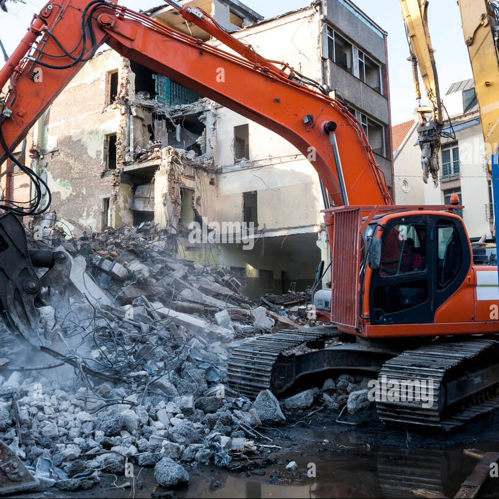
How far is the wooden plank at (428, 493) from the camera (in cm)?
419.1
